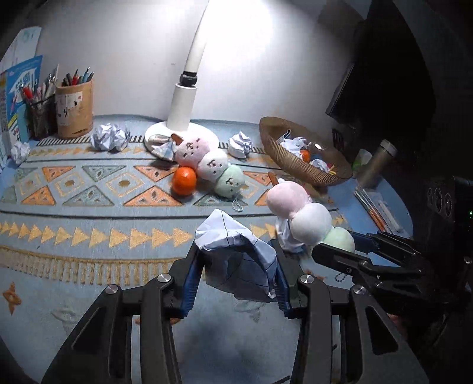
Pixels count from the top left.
- If you cropped rows off the bottom of the photo one at a time, which of the white lamp or the crumpled paper ball would disappear first? Answer in JSON.
- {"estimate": "the crumpled paper ball"}
- If a waterline drawn on the image rose steadily from its bottom edge, which of the white lamp or the orange at column 185, row 180 would it reach first? Answer in JSON.
- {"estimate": "the orange"}
- If the camera were focused on the metal bottle at column 375, row 162, would switching to the crumpled paper ball mean focusing nearer? Answer in JSON.
- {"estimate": "yes"}
- Considering only the metal bottle at column 375, row 162 and the white lamp, is the metal bottle at column 375, row 162 in the background or the foreground? Answer in JSON.
- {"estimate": "the background"}
- With only the camera's flash as light, would the orange at column 185, row 180 receive less flash light than the crumpled paper ball? Answer in JSON.
- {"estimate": "yes"}
- Would it be a mistake to describe the crumpled paper ball as being to the right of the metal bottle at column 375, row 162 in this photo? Answer in JSON.
- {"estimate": "yes"}
